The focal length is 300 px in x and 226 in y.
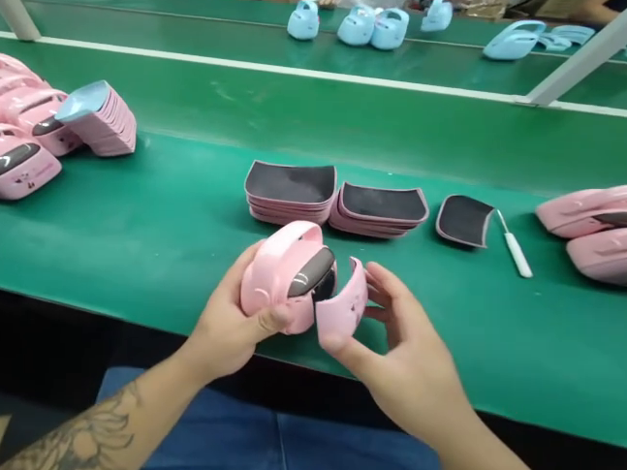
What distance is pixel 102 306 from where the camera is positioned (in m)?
0.322

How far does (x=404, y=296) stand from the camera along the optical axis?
30.9cm

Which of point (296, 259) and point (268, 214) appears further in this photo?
point (268, 214)

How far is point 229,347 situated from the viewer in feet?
0.873

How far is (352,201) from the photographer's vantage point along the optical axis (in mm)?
415

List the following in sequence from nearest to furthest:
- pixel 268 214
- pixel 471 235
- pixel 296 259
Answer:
pixel 296 259 → pixel 268 214 → pixel 471 235

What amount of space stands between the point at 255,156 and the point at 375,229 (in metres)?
0.249

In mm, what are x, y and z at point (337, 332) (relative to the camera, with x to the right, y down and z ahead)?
(14, 96, 264)

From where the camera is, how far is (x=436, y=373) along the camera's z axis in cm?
28.1

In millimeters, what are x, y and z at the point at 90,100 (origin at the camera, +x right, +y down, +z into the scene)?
(-317, -255, 345)

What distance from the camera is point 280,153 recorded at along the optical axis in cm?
51.6

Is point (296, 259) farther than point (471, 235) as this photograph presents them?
No

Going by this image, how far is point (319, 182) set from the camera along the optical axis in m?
0.373

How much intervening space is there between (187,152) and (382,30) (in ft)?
2.556

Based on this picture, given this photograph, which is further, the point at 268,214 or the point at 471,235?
the point at 471,235

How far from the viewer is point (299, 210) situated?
0.369 metres

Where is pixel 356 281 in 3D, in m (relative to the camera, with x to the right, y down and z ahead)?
(0.033, 0.052, 0.298)

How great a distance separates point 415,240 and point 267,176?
24.0 centimetres

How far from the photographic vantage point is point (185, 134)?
1.627ft

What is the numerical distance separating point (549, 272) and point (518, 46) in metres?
0.858

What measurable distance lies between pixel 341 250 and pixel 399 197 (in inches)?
4.89

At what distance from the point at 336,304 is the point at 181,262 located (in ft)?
0.666

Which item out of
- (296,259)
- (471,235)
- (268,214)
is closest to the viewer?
(296,259)
